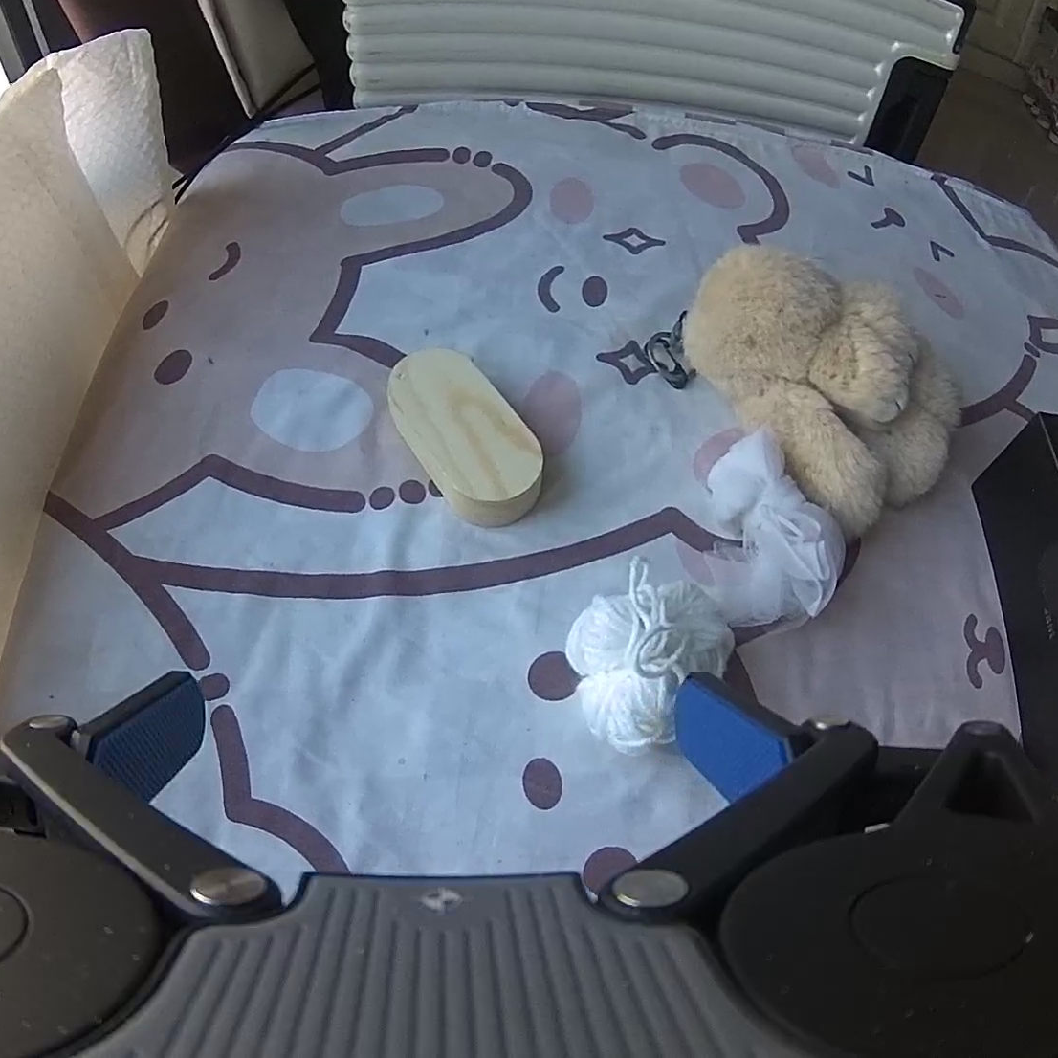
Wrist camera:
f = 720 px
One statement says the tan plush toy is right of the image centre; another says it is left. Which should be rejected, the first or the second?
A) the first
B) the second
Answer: B
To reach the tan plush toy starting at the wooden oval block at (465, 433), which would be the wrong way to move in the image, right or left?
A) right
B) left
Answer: B
